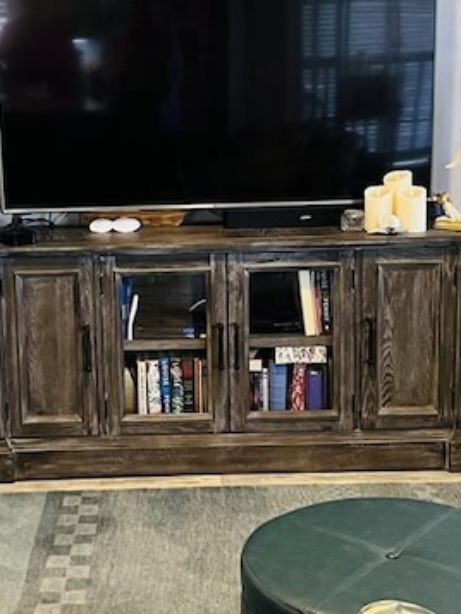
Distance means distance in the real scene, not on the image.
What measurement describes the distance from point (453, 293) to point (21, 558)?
5.59 feet

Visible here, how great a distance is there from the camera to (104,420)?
12.4 feet

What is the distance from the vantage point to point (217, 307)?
12.2 feet

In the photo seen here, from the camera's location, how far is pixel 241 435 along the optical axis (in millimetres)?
3833

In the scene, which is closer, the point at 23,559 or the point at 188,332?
the point at 23,559

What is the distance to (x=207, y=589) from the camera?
3.03 meters

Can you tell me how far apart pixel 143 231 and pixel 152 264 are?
21cm

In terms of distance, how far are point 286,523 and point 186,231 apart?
1586mm

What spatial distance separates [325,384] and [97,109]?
4.19 ft

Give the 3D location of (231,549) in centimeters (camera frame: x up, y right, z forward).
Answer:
(-72, 0, 326)

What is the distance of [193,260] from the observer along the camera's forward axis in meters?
3.70

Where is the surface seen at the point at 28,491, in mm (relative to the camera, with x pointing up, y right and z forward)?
(-639, -706, 3716)

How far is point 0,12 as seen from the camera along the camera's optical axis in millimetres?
3647

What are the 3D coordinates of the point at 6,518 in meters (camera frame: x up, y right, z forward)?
(-0.69, -0.73, 3.48)

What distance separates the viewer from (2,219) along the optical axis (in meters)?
4.06

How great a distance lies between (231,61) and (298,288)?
842mm

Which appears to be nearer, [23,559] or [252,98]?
[23,559]

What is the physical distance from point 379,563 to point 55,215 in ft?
7.06

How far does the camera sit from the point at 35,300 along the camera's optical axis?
3677 millimetres

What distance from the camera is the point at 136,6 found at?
3687 millimetres

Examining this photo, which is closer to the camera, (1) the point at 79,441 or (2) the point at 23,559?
(2) the point at 23,559
